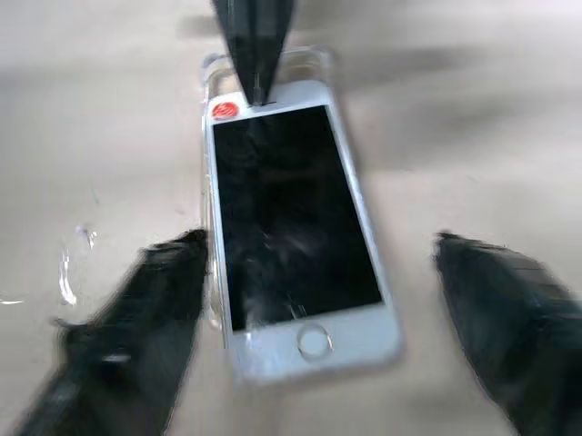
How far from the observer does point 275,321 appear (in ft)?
0.386

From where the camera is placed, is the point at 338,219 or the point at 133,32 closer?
the point at 338,219

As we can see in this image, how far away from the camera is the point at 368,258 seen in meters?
0.124

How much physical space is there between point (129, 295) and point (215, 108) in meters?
0.105

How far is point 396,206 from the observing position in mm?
144

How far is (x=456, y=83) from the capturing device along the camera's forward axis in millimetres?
162

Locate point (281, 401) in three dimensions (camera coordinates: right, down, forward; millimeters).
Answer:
(-2, 61, 119)

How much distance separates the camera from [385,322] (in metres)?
0.117

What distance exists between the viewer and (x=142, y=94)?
16.4 cm

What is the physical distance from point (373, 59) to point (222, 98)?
0.244 feet

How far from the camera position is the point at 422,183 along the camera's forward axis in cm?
14.7

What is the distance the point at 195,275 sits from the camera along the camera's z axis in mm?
85

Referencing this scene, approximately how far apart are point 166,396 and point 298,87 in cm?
12.6

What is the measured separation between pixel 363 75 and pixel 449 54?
1.66 inches

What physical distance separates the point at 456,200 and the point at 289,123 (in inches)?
2.92

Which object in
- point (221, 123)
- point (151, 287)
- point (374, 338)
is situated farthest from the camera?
point (221, 123)

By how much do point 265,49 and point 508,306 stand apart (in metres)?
0.117

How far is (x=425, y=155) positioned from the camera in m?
0.151

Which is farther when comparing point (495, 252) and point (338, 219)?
point (338, 219)

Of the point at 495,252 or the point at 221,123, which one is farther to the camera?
the point at 221,123

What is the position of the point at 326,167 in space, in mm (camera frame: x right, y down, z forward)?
(16, -19, 138)

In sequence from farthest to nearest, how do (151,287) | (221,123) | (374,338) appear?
1. (221,123)
2. (374,338)
3. (151,287)

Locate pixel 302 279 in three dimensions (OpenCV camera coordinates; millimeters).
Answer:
(5, 21, 122)
